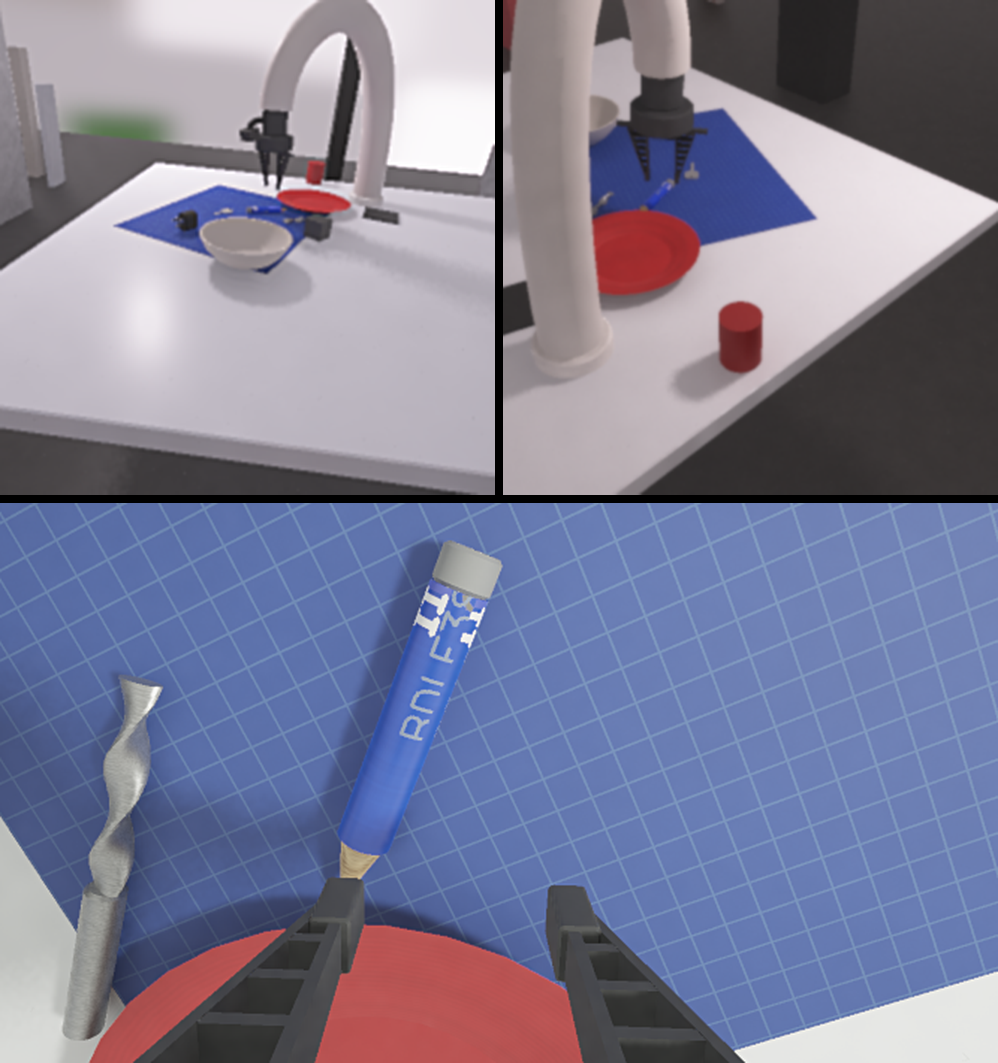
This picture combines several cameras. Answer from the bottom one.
<question>Right or left: which way to slide the gripper toward the drill bit?
(a) right (b) left</question>
<answer>b</answer>
<question>how about the marker, up or down from the tool axis in the gripper cam?
(a) down (b) up</question>
<answer>b</answer>
<question>With 0.09 m more along my pointing direction, would I still be short of the marker?
(a) Yes (b) No</question>
<answer>b</answer>
<question>what's the side-to-side gap from the fingers to the marker</question>
<answer>left 0.010 m</answer>
<question>In the approach direction, what's the distance between the fingertips and the drill bit?
(a) 0.026 m (b) 0.179 m (c) 0.050 m (d) 0.094 m</question>
<answer>c</answer>
